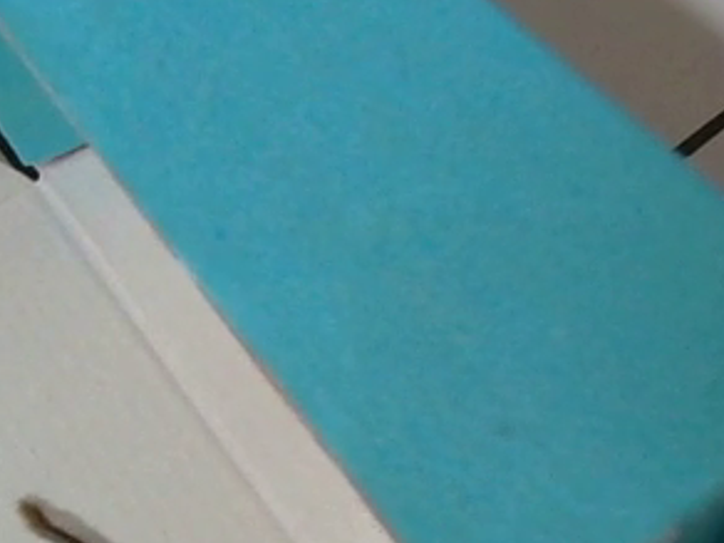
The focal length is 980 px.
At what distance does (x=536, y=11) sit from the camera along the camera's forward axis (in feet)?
0.81

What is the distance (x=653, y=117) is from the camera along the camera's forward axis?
0.22 metres

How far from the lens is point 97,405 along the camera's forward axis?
0.700 ft

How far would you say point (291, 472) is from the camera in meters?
0.19

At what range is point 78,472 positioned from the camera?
206mm

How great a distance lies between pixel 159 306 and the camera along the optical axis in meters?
0.22

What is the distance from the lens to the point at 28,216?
0.25 meters

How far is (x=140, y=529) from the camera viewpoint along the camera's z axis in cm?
19.5

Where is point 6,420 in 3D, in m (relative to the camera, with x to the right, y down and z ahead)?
(-0.074, 0.032, 0.217)

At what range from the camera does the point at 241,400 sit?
0.676 ft

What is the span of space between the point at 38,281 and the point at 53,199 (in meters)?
0.02

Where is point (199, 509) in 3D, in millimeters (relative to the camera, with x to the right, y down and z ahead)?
(-32, 47, 194)

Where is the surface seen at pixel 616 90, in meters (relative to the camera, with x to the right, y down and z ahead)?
(0.059, -0.042, 0.229)
